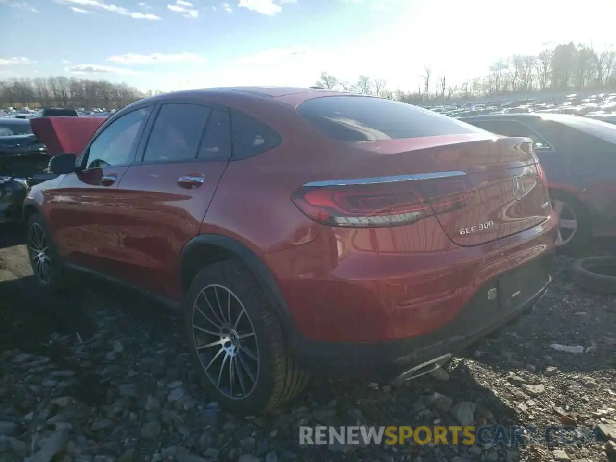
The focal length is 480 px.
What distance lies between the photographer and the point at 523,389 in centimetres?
272

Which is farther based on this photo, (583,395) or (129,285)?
(129,285)

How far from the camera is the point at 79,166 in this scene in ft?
13.1

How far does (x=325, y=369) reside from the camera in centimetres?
214

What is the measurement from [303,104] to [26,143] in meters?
7.00

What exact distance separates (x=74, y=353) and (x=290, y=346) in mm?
1888

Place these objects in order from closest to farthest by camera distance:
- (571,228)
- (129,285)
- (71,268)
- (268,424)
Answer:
(268,424), (129,285), (71,268), (571,228)

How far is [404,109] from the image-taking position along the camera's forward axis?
3.12 meters

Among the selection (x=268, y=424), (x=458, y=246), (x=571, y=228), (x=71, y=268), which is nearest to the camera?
(x=458, y=246)

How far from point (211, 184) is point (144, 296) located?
1.16 meters

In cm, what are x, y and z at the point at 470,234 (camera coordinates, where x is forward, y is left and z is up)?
(216, -73, -2)

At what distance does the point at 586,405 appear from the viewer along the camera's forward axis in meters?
2.55

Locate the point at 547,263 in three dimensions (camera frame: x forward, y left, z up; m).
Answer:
(2.70, -1.34, -0.18)

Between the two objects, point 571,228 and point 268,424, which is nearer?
point 268,424

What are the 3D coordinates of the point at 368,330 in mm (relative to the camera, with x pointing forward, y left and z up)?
(2008, -253, -414)

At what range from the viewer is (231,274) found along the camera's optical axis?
2400 millimetres

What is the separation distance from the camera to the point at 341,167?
6.97 ft

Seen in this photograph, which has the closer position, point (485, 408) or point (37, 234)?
point (485, 408)

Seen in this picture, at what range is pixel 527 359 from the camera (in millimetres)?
3059

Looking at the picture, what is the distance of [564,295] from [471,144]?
7.71 feet

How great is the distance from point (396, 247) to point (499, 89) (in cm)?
8680

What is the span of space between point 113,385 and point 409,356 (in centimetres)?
186

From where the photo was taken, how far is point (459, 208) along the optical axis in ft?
6.97
